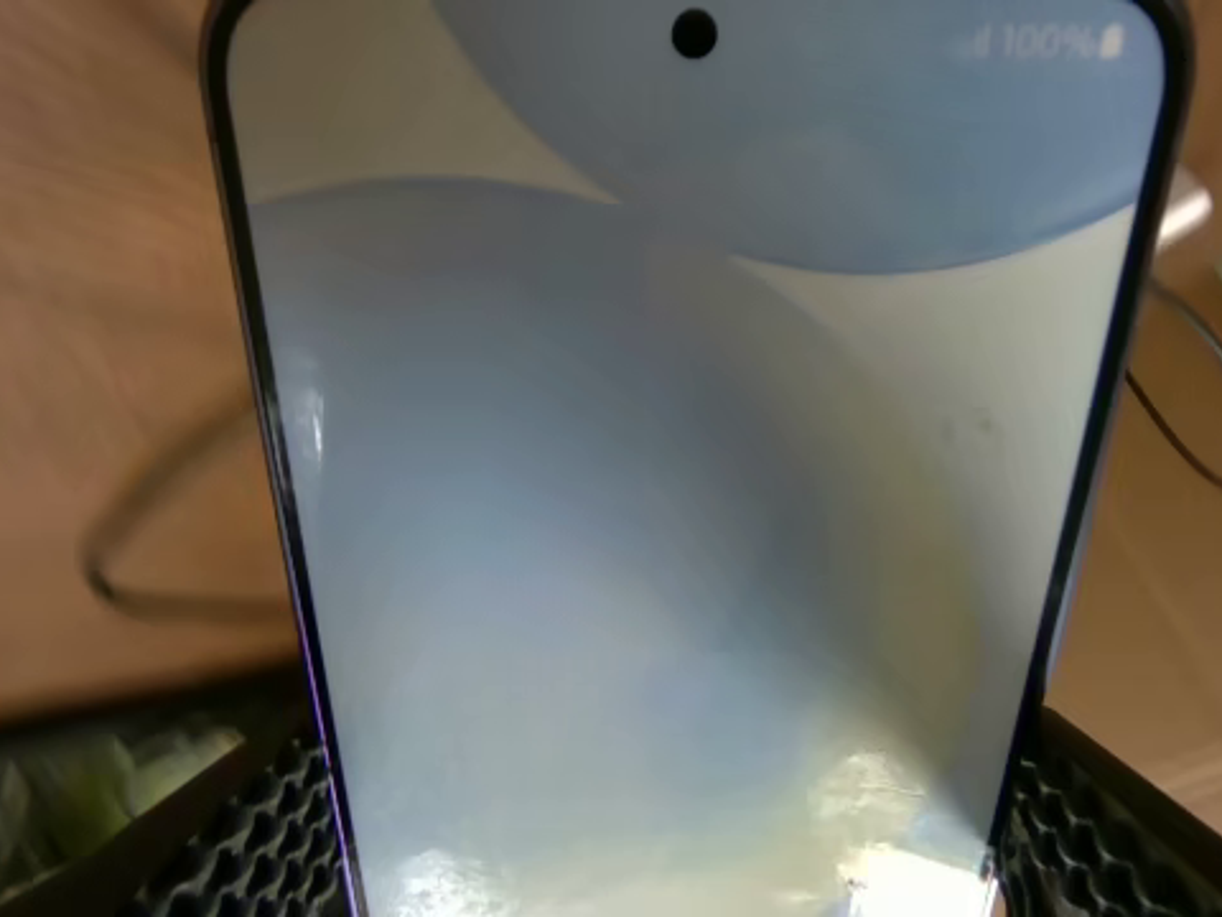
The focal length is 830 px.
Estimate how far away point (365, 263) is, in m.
0.07
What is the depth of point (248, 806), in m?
0.07
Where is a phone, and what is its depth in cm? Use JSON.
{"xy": [691, 255], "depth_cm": 6.4}
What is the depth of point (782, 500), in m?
0.07
